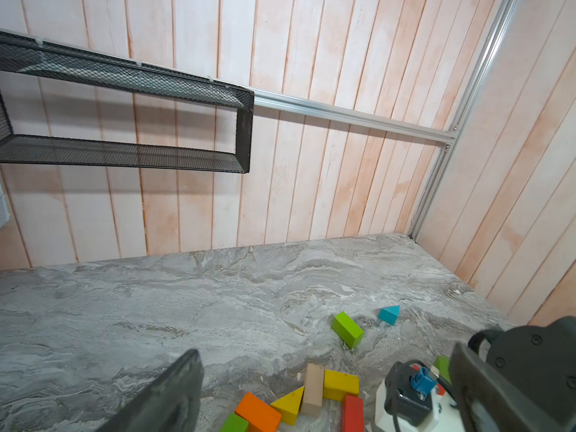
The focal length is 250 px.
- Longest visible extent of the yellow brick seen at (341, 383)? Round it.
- 0.06 metres.
